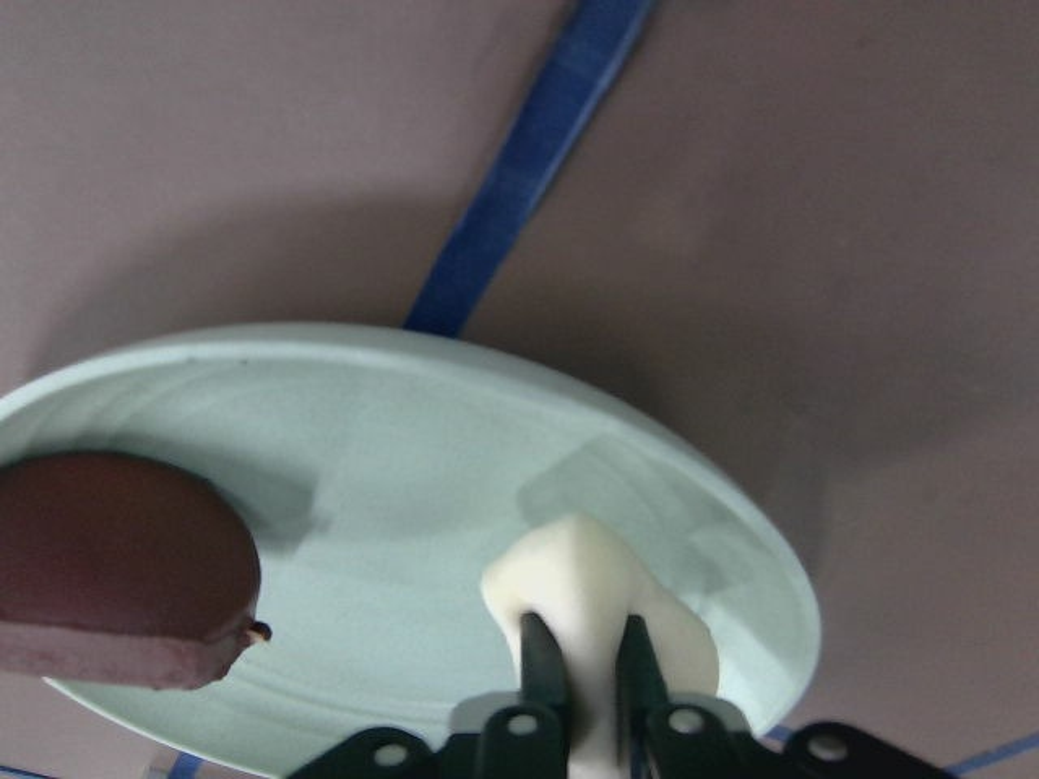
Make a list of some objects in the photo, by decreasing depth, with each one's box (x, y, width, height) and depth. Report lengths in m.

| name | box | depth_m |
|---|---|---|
| light green plate | [0, 325, 820, 451] | 0.167 |
| dark brown eraser | [0, 451, 269, 237] | 0.146 |

